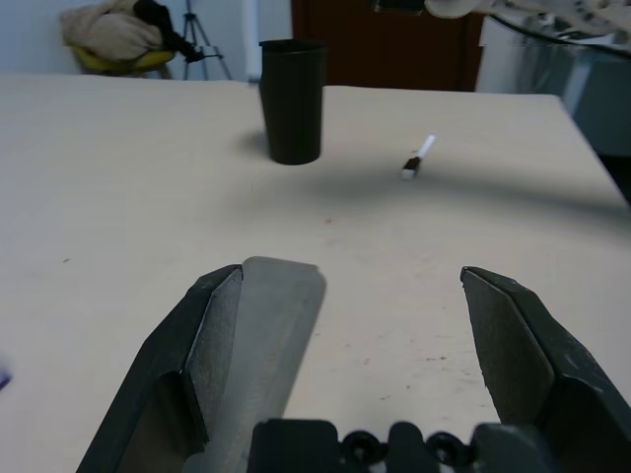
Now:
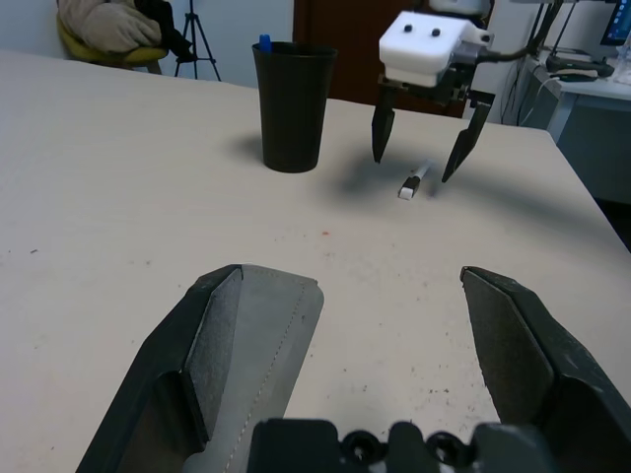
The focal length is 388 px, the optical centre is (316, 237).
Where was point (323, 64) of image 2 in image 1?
[315, 57]
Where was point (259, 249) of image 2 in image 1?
[267, 242]
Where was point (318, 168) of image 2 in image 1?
[322, 157]
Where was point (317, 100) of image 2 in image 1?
[313, 93]
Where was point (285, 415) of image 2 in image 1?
[294, 390]
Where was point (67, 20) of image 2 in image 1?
[73, 35]
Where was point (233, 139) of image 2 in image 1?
[239, 136]
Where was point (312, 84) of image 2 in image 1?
[305, 78]
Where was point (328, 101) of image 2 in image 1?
[327, 88]
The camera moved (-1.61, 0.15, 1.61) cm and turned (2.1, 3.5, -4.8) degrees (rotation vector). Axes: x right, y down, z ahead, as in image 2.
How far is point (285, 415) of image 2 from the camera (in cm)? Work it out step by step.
Match in image 1: (294, 390)
Lens distortion: small
Without the rotation = (294, 390) rotated by (-2.1, -3.5, 4.8) degrees = (256, 404)
Shift in x = 256 - 285 = -29 px
Pixels from centre = 256 - 316 = -60 px
Depth = (focal length * move right - pixels from centre * move ahead) / shift = (388 * (-1.61) - (-60) * 1.61) / (-29) = (-624.68 - (-96.6)) / (-29) = -528.08 / (-29) = 18.2 cm
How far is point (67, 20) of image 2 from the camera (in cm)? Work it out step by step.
Match in image 1: (73, 35)
Lens distortion: small
Without the rotation = (73, 35) rotated by (-2.1, -3.5, 4.8) degrees = (62, 24)
Shift in x = 62 - 67 = -5 px, too small to triangulate
Depth by eye ~ 134.1 cm
